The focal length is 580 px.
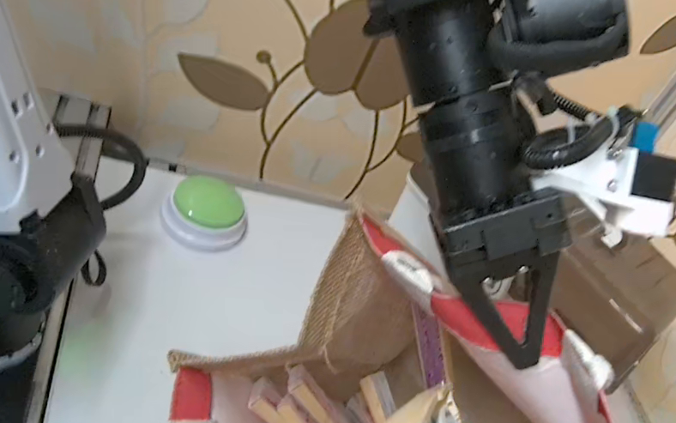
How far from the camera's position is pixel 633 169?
30.5cm

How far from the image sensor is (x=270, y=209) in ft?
2.522

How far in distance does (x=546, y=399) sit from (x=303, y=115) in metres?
0.546

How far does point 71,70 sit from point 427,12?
1.895 feet

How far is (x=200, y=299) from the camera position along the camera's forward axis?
24.70 inches

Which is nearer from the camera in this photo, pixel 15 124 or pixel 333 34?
pixel 15 124

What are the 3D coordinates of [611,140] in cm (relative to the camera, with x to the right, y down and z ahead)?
(15.8, -3.9, 30.9)

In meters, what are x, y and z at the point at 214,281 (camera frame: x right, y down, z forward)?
(-0.122, 0.070, 0.652)

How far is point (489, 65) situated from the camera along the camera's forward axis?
0.294 metres

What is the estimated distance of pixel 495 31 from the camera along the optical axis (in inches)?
11.33

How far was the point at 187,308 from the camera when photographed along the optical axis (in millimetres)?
615

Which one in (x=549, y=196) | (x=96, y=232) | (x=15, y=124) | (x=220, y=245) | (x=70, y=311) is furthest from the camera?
(x=220, y=245)

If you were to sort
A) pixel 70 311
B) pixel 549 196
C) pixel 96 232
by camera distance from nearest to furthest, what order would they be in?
pixel 549 196
pixel 96 232
pixel 70 311

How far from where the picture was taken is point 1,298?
1.392 ft

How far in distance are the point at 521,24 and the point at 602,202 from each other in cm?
10.7

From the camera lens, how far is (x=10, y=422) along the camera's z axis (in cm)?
47.4

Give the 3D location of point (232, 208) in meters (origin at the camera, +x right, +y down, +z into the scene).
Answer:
(-0.113, -0.003, 0.702)

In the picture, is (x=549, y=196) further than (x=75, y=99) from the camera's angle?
No

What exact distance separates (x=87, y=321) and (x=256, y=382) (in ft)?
0.668

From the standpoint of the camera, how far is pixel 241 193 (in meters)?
0.771

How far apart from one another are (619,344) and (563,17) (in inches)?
14.91

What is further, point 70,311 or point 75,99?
point 75,99

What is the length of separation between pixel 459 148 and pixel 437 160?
17 millimetres
